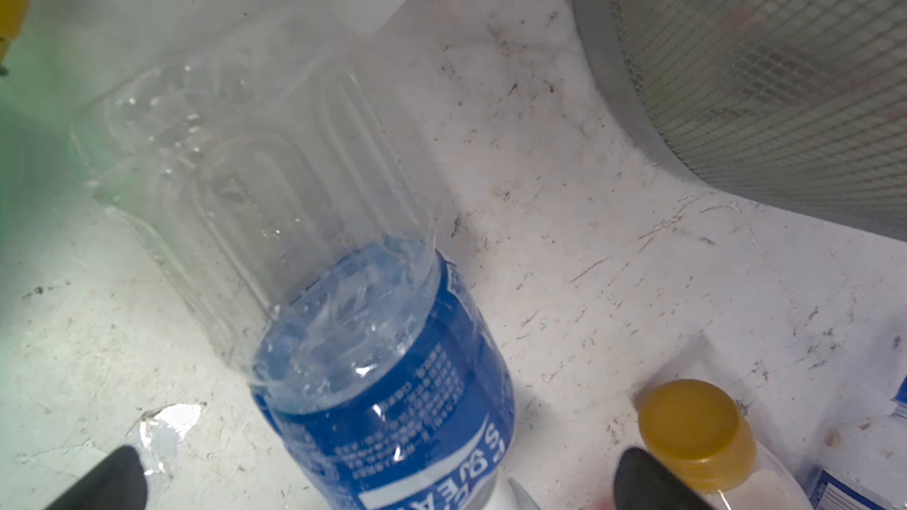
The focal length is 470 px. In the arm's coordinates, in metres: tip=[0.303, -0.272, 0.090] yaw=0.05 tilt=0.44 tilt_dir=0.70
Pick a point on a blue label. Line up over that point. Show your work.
Blue label: at (398, 452)
Where the gripper would land: (362, 443)
Error right in the picture ≈ 0.008 m
Error up in the picture ≈ -0.004 m
Picture right, in the arm's axes = (cos(yaw), sin(yaw)) = (cos(0.05), sin(0.05)) = (0.999, 0.050)
Picture up, in the arm's axes = (-sin(yaw), cos(yaw)) = (-0.050, 0.999)
Move = error right × picture right + error up × picture up = 0.008 × (0.999, 0.050) + (-0.004) × (-0.050, 0.999) = (0.008, -0.004) m
Target = tip + move = (0.303, -0.272) + (0.008, -0.004) = (0.311, -0.276) m
Length of the move = √(0.008² + (-0.004)²) = 0.009 m
Lined up before the move (within 0.02 m)? 0.009 < 0.02, so yes
